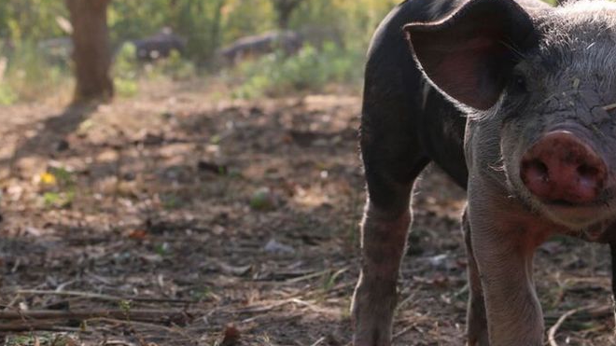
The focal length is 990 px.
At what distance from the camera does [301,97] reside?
1074cm

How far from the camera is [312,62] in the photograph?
39.7ft

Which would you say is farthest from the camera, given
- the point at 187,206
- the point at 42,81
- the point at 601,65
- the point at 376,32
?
the point at 42,81

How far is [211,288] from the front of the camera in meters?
4.47

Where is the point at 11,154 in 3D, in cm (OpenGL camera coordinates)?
(-228, 14, -767)

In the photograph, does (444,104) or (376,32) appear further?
(376,32)

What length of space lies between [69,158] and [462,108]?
529 centimetres

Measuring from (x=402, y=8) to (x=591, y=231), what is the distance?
1.32m

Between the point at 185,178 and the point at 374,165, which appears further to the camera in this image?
the point at 185,178

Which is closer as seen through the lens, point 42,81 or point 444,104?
point 444,104

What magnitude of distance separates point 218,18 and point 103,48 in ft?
20.4

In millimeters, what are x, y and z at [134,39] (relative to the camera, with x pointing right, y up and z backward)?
(-3246, 2505, -18621)

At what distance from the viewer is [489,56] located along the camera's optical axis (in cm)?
280

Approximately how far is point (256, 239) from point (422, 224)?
3.20 feet

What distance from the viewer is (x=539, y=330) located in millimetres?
2793

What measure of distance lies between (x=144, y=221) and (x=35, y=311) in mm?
1937

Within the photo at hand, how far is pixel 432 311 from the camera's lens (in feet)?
13.9

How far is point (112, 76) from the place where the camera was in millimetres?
10846

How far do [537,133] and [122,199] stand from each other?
4.32m

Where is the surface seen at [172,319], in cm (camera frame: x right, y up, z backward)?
(-54, -58, -395)

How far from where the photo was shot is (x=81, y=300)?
13.6 feet

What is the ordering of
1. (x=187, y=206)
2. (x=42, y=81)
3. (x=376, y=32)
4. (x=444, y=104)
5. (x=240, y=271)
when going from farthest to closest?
1. (x=42, y=81)
2. (x=187, y=206)
3. (x=240, y=271)
4. (x=376, y=32)
5. (x=444, y=104)

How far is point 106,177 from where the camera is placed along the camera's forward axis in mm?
6868
